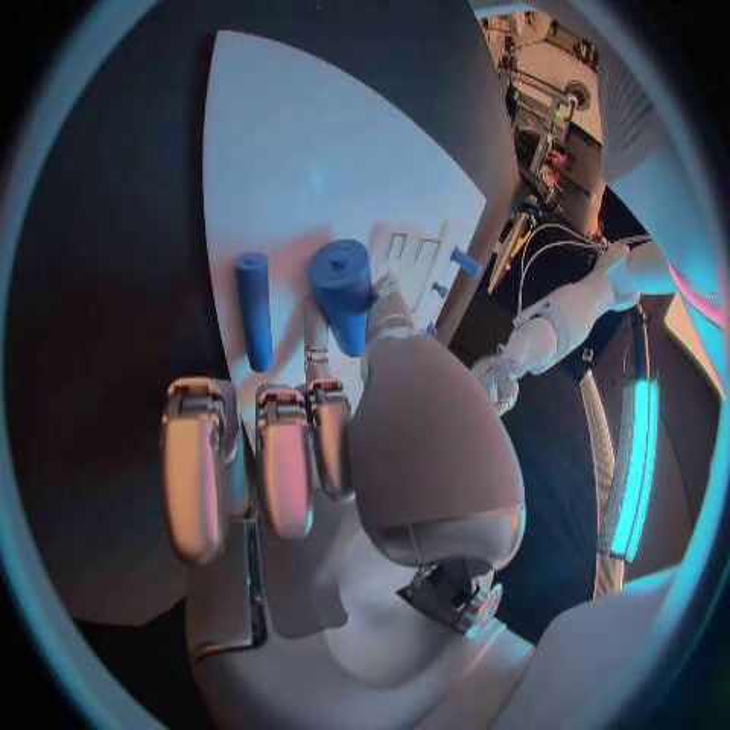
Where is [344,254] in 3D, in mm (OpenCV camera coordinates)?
(-9, -48, 108)

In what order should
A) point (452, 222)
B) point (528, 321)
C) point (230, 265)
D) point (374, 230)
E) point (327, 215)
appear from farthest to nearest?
point (528, 321) → point (452, 222) → point (374, 230) → point (327, 215) → point (230, 265)

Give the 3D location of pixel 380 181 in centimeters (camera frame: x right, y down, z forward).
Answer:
(1.3, -9.4, 11.2)

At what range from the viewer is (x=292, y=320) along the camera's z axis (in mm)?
124

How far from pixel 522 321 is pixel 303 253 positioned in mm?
444

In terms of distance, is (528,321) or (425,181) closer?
(425,181)

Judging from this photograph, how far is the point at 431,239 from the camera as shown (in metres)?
0.161

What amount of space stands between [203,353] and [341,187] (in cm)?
10.4

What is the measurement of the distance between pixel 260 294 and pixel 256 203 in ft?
0.108

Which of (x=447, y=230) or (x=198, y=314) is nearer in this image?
(x=198, y=314)

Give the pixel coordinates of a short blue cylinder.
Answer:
(341, 294)

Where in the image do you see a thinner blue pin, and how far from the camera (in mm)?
(254, 309), 81 mm

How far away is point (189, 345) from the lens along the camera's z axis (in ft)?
0.269

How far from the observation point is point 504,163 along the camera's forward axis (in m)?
0.256

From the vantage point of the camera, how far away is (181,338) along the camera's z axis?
0.252 ft

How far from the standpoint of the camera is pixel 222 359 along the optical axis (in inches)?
4.02

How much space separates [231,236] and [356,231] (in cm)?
7.7

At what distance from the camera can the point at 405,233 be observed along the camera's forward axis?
13.8cm

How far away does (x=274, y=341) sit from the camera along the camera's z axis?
12.2 cm
